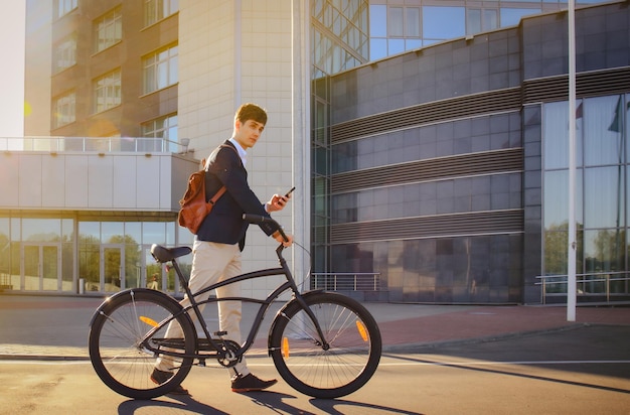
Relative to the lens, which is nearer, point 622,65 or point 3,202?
point 622,65

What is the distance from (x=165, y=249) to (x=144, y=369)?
91 cm

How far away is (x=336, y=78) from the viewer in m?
25.8

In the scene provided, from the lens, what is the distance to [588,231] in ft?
64.3

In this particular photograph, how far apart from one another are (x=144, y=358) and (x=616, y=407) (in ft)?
11.3

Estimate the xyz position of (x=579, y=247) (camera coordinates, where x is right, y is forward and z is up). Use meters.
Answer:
(8.19, 19.58, -1.23)

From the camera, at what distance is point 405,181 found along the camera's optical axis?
23.3 metres

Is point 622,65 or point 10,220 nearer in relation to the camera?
point 622,65

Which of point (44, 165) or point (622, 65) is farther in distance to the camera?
point (44, 165)

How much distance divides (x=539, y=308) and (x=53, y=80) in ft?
90.0

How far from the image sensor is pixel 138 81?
1139 inches

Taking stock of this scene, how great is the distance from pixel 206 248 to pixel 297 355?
1.04 m

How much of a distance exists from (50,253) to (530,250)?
19597 mm

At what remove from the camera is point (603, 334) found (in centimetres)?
1052

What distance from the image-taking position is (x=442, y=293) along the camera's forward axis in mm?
21891

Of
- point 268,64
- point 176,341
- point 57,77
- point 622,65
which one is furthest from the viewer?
point 57,77

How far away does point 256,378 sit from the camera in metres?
4.92

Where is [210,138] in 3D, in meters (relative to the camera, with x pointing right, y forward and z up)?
(-4.12, 24.97, 2.73)

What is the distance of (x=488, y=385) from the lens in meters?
5.51

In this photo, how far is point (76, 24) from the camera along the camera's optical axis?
32.4m

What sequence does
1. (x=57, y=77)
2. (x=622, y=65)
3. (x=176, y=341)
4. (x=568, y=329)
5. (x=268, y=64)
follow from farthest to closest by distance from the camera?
(x=57, y=77), (x=268, y=64), (x=622, y=65), (x=568, y=329), (x=176, y=341)

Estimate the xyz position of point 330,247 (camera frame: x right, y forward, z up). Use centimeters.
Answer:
(63, 2550, -161)

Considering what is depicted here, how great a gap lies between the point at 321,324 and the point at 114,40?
28887mm
